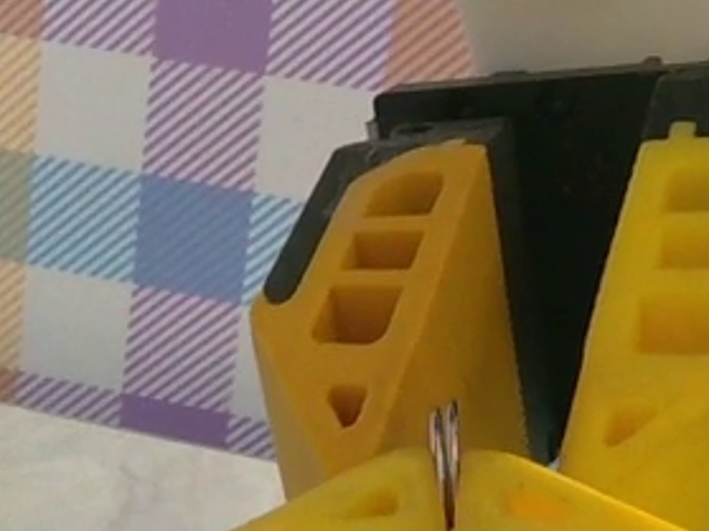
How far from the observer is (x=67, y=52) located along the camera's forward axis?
74.9 centimetres

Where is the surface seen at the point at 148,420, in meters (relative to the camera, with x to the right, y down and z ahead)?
(-0.158, 0.118, 0.815)

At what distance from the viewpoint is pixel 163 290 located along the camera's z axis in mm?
783

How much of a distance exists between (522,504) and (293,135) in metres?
0.656

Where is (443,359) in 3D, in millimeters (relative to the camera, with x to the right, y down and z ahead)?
(11, 11, 127)

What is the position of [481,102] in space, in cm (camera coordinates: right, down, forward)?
(2.1, -2.7, 16.3)

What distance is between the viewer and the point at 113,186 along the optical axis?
77.0 centimetres

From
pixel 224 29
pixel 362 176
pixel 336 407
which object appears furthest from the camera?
pixel 224 29

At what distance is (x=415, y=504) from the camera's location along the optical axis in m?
0.083

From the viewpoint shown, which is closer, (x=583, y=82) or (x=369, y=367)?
(x=369, y=367)

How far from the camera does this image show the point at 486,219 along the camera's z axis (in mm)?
143

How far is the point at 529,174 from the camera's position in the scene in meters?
0.163

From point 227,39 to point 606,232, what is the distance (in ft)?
1.949

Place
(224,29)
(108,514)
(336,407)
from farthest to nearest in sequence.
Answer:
(224,29)
(108,514)
(336,407)

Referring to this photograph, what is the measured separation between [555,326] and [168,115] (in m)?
0.611

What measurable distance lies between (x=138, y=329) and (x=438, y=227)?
68.8cm

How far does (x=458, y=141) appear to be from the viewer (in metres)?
0.152

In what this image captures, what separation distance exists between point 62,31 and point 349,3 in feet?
0.722

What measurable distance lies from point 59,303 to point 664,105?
723 mm

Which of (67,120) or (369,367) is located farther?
(67,120)

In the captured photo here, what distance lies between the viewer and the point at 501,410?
0.481 feet

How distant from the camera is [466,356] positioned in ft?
0.438

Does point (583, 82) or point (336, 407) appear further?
point (583, 82)
